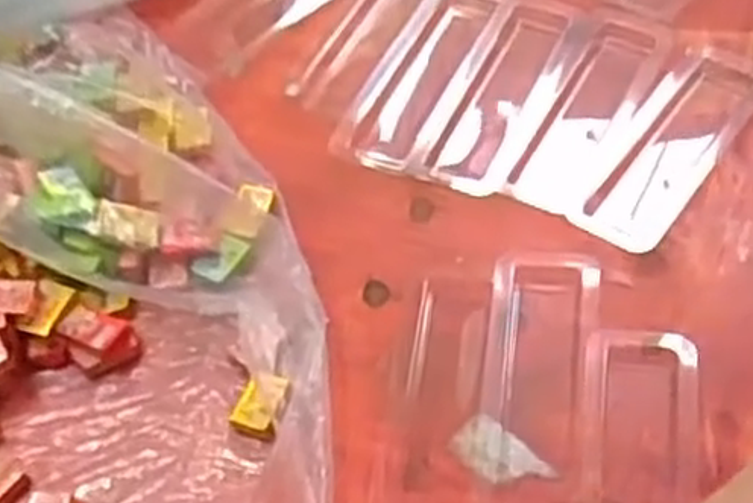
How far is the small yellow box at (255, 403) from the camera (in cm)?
43.6
